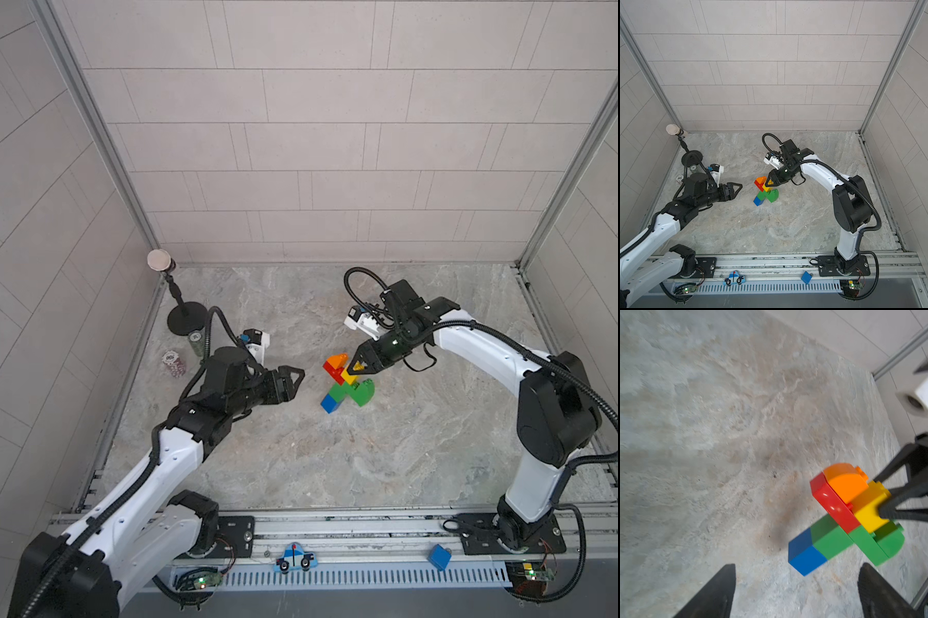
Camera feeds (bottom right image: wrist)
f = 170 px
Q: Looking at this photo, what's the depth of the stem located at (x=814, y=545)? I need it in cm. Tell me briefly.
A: The depth is 19.9 centimetres.
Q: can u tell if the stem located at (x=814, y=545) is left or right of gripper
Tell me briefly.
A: Right, as far as I can tell.
